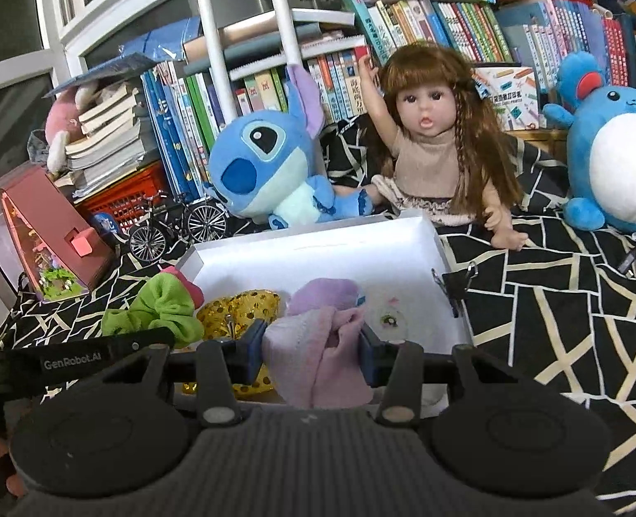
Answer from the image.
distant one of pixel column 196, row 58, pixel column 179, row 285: pixel column 196, row 58
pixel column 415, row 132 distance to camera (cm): 30.4
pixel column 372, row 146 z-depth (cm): 39.4
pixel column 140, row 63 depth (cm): 34.1
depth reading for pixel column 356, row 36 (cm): 33.5
